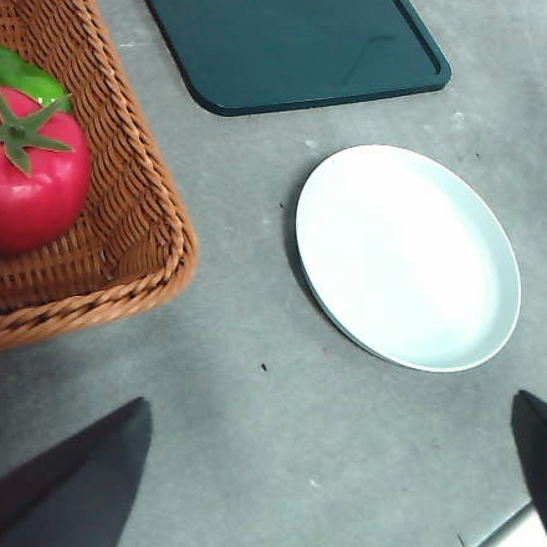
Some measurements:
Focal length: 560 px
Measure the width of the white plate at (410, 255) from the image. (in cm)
18.7 centimetres
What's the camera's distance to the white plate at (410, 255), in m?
0.430 metres
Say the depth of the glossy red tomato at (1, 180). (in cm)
25.3 centimetres
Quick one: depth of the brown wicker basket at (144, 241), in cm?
30.1 centimetres
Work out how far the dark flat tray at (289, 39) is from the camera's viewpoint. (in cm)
48.4 centimetres
